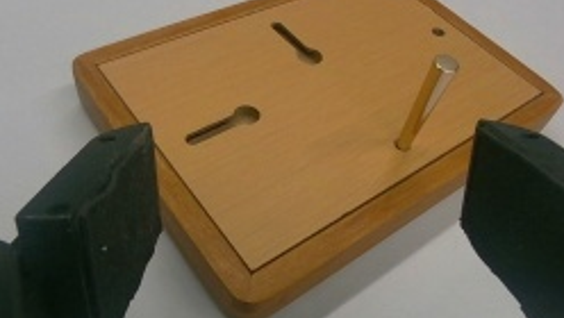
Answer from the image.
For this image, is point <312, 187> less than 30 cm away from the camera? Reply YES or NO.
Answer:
YES
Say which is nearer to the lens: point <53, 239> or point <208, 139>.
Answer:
point <53, 239>
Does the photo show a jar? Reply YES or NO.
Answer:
NO
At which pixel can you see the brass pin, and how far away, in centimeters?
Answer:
<426, 103>, 16 cm
